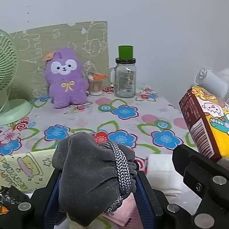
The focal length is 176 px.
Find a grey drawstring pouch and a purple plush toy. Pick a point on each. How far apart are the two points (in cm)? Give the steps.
Grey drawstring pouch: pixel (92, 171), depth ≈ 10.0 cm
Purple plush toy: pixel (65, 81), depth ≈ 58.4 cm
Offset across the image ≈ 21.5 cm
Depth offset = 58.4 - 10.0 = 48.4 cm
Total distance = √(offset across the image² + depth offset²) = √(21.5² + 48.4²) = 53.0 cm
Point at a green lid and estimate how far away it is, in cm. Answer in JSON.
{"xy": [125, 52], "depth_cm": 56.7}
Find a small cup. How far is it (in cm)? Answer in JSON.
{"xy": [95, 86], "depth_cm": 66.2}
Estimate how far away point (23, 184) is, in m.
0.276
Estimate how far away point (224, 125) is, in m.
0.093
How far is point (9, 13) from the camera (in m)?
0.507
